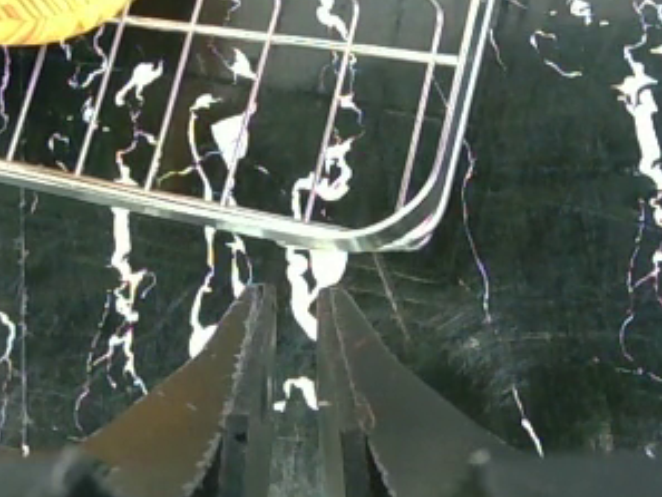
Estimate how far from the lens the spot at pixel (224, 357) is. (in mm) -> The camera is 114 millimeters from the spot at pixel (224, 357).
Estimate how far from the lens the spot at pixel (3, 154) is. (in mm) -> The camera is 350 millimeters from the spot at pixel (3, 154).
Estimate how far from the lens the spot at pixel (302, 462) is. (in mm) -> The camera is 295 millimeters from the spot at pixel (302, 462).
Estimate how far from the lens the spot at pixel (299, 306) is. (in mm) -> The camera is 307 millimeters from the spot at pixel (299, 306).
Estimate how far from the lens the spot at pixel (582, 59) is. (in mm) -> The camera is 301 millimeters from the spot at pixel (582, 59).
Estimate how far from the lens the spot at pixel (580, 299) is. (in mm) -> The camera is 285 millimeters from the spot at pixel (580, 299).
